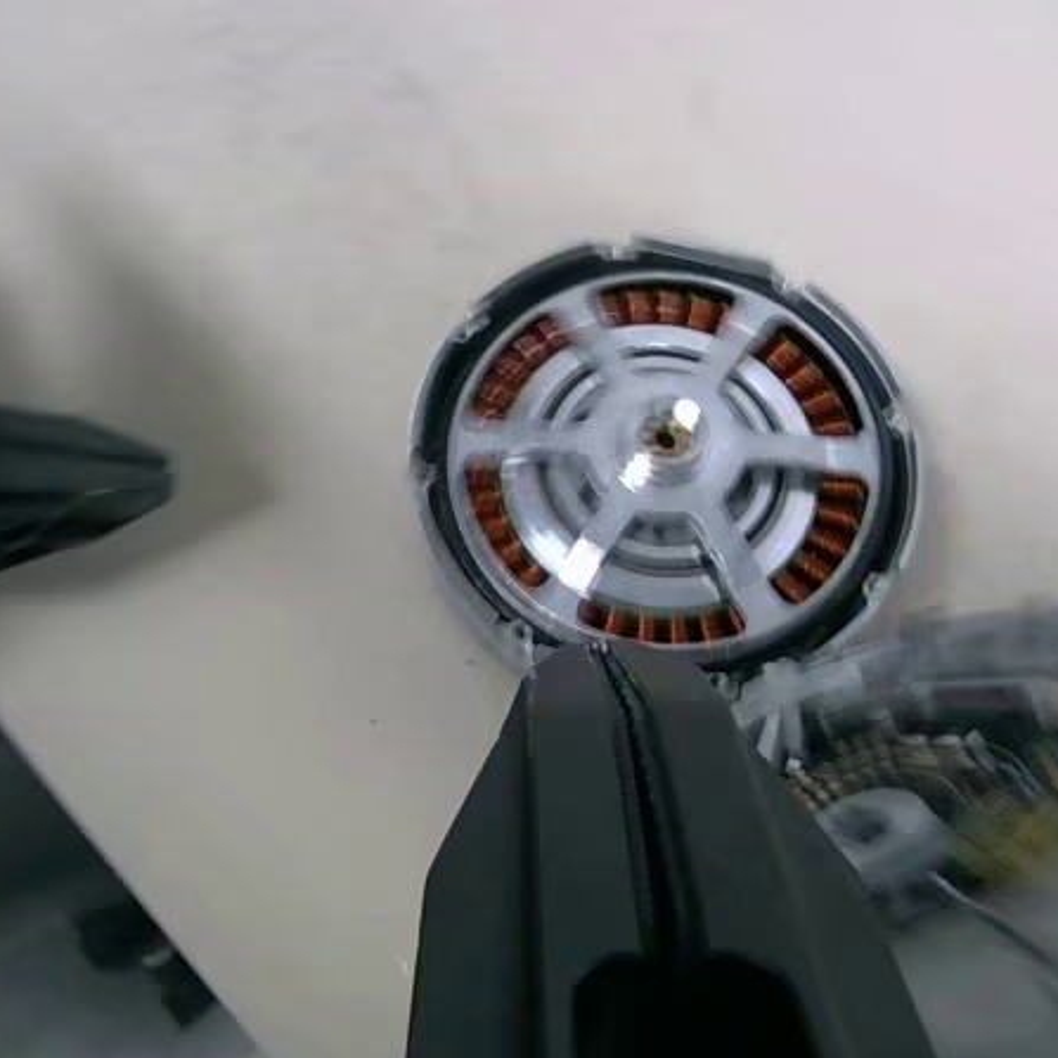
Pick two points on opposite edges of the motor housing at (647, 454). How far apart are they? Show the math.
Actual size ≈ 10.0 cm
Opposite edges: (410, 441), (916, 469)
Apparent size = √((916 - 410)² + (469 - 441)²) = 507 px
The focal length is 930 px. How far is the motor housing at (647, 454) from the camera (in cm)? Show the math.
Depth = focal length × actual size / apparent size = 930 × 10.0 / 507 = 18.3 cm
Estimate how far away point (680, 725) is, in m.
0.08
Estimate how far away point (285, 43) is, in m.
0.24
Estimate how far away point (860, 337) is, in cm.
18.4
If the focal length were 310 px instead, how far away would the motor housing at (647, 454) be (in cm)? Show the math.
Depth = focal length × actual size / apparent size = 310 × 10.0 / 507 = 6.1 cm
